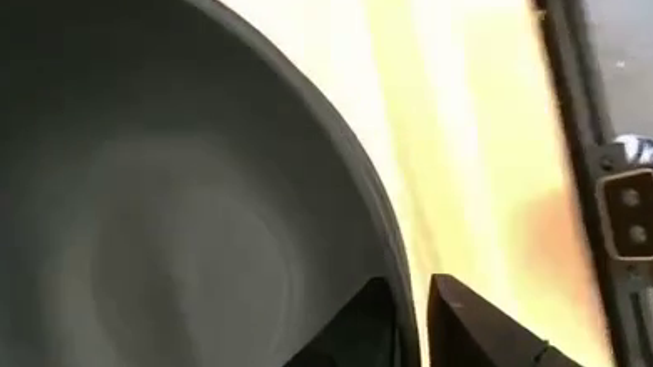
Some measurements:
Prompt: Quick one: depth of the surface at (336, 326) in meters?
Response: 0.078 m

Prompt: Please give distance of the surface at (224, 209) from the surface at (650, 84). (in meters)
Response: 1.203 m

Prompt: Please compare the surface at (174, 279) and the surface at (650, 84) and say which is nearer to the camera.
Response: The surface at (174, 279)

Prompt: The surface at (216, 297) — depth in meters?
Response: 0.143 m

